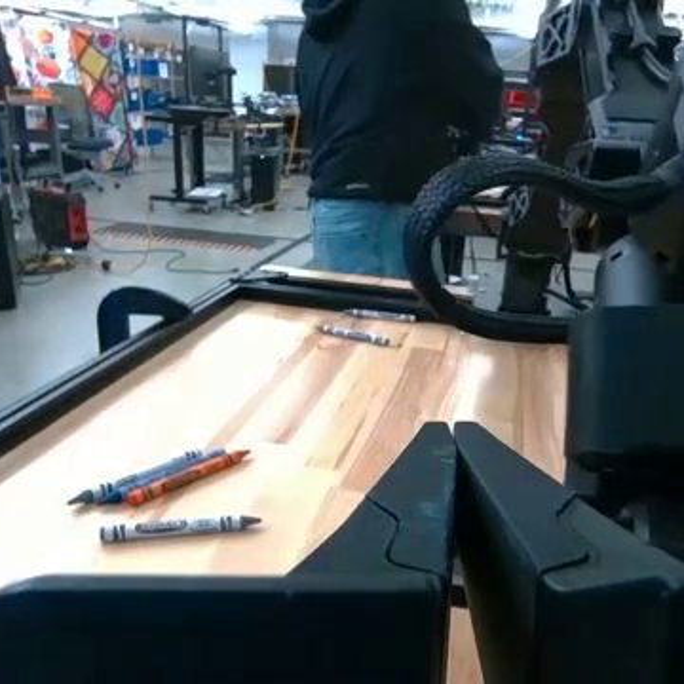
<question>Suppose the picture is rotated 270 degrees counterclockwise. Is the orange crayon at (211, 466) then in the bottom or top half?</question>
<answer>top</answer>
<question>With the camera turned upside down around its lens axis, which side of the blue-grey crayon at (111, 491) would the grey crayon at (232, 523) be on, right or left?</question>
<answer>left</answer>
<question>Which sits closer to the frame's right border: the grey crayon at (232, 523) or the blue-grey crayon at (111, 491)?</question>
<answer>the grey crayon</answer>
<question>With the camera turning rightward, would whatever is at the centre of the current view leave the shot earlier or later than the orange crayon at (211, 466)?</question>
<answer>later</answer>
